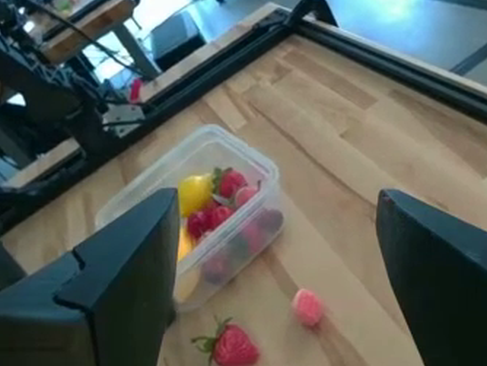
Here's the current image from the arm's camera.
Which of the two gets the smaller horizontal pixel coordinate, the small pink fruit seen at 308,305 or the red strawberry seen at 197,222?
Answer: The red strawberry
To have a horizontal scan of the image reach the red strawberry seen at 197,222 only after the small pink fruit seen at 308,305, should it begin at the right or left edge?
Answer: Right
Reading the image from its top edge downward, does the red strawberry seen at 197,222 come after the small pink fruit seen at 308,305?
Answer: No
